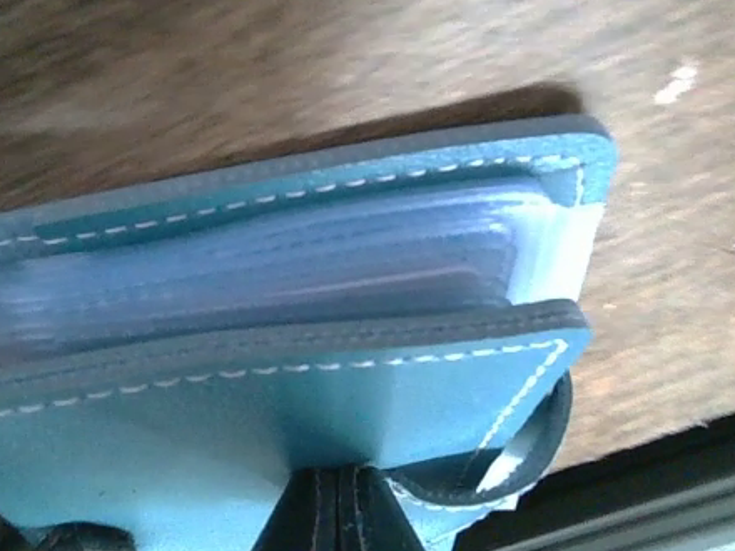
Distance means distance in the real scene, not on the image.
The spot at pixel <114, 523> lies at a distance from the spot at pixel <670, 127> of about 8.7 centimeters.
In this image, the depth of the spot at pixel <368, 358> is roughly 6.4 centimeters.
The spot at pixel <199, 399> appears at a camera distance of 6.5 centimeters.
Along the camera's viewing axis, the spot at pixel <15, 309> is 6.2 centimeters out.
Relative to the camera, the spot at pixel <670, 127> sits at a depth of 6.9 centimeters.
The spot at pixel <74, 543> lies at roughly 8.8 centimeters from the camera.
The image puts the spot at pixel <114, 523> at a depth of 9.1 centimeters.
